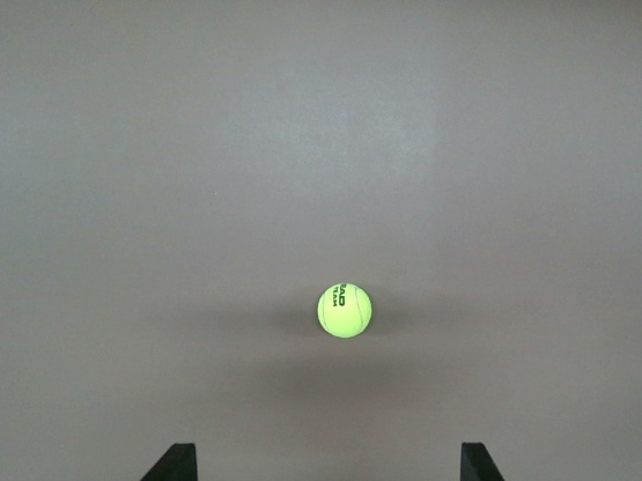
**Please report the distance between the lens and the yellow-green tennis ball.**
511mm or so.

